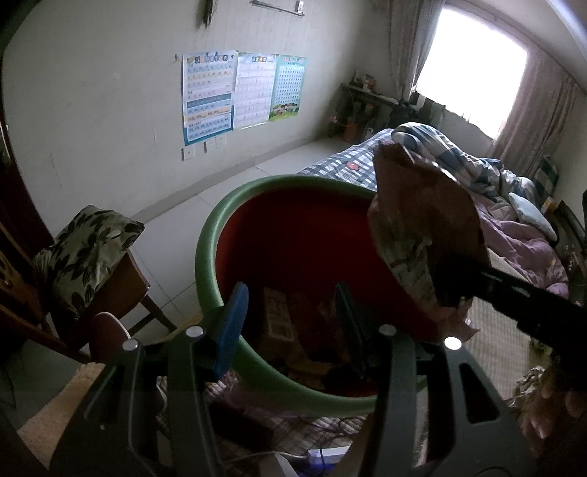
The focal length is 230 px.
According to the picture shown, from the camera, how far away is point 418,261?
0.123 metres

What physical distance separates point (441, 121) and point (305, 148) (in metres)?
1.711

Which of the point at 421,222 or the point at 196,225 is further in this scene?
the point at 196,225

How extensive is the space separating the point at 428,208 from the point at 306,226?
0.181 m

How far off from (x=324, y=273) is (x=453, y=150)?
5.346 feet

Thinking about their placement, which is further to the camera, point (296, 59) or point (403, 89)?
point (403, 89)

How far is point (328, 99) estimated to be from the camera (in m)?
2.203

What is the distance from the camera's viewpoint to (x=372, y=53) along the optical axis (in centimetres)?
201.7

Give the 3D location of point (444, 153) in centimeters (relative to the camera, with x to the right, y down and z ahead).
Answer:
(108.6, -60.0, 128.2)

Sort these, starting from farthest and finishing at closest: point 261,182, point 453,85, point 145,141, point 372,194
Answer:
point 453,85 > point 145,141 > point 372,194 > point 261,182

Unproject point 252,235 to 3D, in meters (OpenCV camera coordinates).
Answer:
(-0.045, -0.003, 0.245)

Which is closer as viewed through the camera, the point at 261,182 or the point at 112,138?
the point at 261,182

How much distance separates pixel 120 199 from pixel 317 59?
6.470 feet

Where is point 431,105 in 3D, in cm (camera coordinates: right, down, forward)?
(164.6, -156.9, 199.5)

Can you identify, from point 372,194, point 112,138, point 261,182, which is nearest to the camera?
point 261,182

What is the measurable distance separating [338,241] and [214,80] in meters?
1.339

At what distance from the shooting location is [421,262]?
0.121 meters

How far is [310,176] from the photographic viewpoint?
253 millimetres

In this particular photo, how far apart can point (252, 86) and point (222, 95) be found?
0.258 metres

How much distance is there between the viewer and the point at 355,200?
26.8 cm

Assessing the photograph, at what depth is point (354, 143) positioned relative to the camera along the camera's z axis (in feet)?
8.615

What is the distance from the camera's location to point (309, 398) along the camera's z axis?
10.3cm

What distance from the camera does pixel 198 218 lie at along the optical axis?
1.365 m
